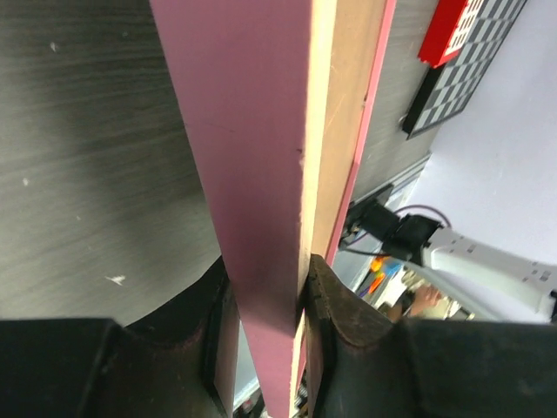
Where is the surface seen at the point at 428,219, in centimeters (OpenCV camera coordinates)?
(27.1, 1.8, 68.0)

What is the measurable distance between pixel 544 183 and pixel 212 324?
93.0 centimetres

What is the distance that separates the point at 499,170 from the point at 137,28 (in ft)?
2.849

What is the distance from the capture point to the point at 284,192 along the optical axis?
7.2cm

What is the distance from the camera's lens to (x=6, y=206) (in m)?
0.201

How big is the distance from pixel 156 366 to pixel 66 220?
0.727 feet

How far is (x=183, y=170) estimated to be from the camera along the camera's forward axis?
0.955ft

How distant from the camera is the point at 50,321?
3.4cm

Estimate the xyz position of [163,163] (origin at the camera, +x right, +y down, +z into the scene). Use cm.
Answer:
(-8.3, -3.3, 26.9)

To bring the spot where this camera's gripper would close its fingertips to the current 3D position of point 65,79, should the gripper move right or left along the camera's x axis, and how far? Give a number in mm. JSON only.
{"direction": "left", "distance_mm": 103}

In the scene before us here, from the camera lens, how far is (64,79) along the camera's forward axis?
186 millimetres

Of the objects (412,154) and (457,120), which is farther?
(457,120)

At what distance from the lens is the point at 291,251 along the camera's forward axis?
0.088 metres

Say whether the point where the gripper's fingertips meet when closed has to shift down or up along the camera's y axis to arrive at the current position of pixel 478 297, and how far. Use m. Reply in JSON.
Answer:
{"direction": "down", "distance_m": 0.197}

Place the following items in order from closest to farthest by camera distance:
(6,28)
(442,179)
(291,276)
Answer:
(291,276), (6,28), (442,179)

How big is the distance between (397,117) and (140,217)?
444 mm

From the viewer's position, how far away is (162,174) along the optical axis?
0.276 meters

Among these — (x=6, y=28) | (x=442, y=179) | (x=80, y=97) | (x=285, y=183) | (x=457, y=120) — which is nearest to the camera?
(x=285, y=183)

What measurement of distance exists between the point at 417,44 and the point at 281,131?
50.6cm

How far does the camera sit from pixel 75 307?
0.939ft

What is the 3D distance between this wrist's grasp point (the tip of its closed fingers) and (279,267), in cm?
5.3

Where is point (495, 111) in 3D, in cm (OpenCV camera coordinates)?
(47.1, -21.2, 81.3)

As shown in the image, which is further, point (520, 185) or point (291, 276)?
point (520, 185)

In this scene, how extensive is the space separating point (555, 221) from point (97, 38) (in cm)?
94.3

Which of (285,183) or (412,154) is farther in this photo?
(412,154)

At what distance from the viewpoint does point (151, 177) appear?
27.0cm

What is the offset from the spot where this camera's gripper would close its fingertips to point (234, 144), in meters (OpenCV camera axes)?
(-0.004, -0.030, -0.083)
